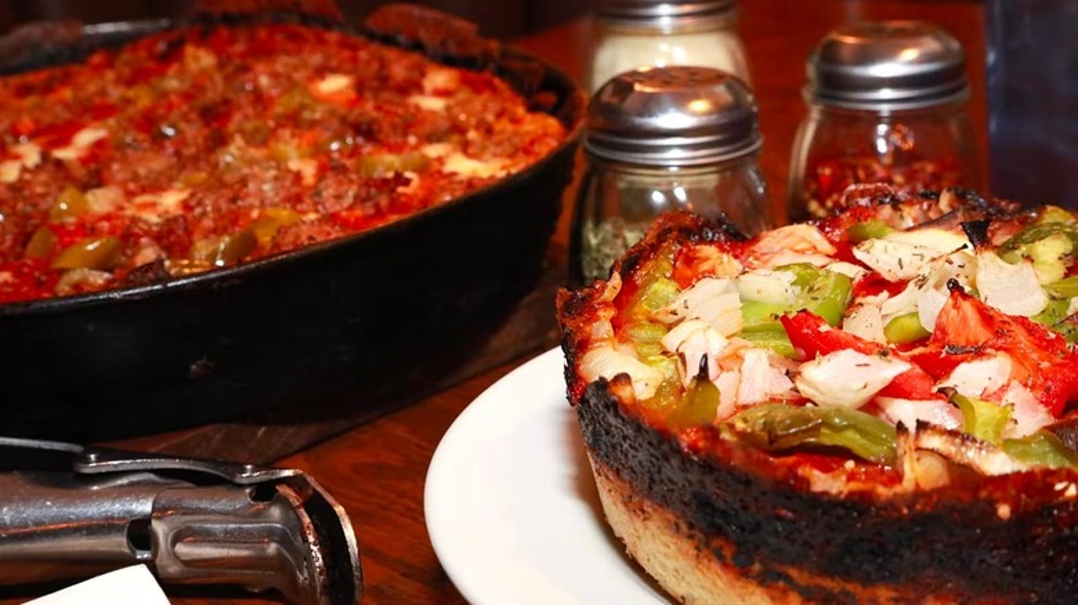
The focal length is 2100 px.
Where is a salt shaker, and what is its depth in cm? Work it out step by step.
Pixel: (664, 160)
Opposite edges: (570, 252), (746, 89)
Apparent span = sqrt((746 - 570)**2 + (252 - 89)**2) = 240 px
Actual span ~ 9.5 cm
Depth = focal length * actual span / apparent span = 2100 * 9.5 / 240 = 83.1 cm
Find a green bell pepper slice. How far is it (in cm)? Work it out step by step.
Pixel: (816, 430)
Opposite edges: (730, 420), (894, 439)
Apparent span = sqrt((894 - 730)**2 + (439 - 420)**2) = 165 px
Actual span ~ 4.6 cm
Depth = focal length * actual span / apparent span = 2100 * 4.6 / 165 = 58.5 cm
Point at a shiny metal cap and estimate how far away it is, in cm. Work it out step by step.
Pixel: (673, 118)
Opposite edges: (588, 119), (755, 116)
Apparent span = sqrt((755 - 588)**2 + (119 - 116)**2) = 167 px
Actual span ~ 6.5 cm
Depth = focal length * actual span / apparent span = 2100 * 6.5 / 167 = 81.7 cm
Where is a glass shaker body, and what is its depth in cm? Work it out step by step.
Pixel: (653, 196)
Opposite edges: (572, 227), (763, 178)
Apparent span = sqrt((763 - 572)**2 + (227 - 178)**2) = 197 px
Actual span ~ 7.8 cm
Depth = focal length * actual span / apparent span = 2100 * 7.8 / 197 = 83.1 cm
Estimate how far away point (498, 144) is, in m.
0.951
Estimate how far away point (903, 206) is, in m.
0.705
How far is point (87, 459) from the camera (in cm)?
69.0
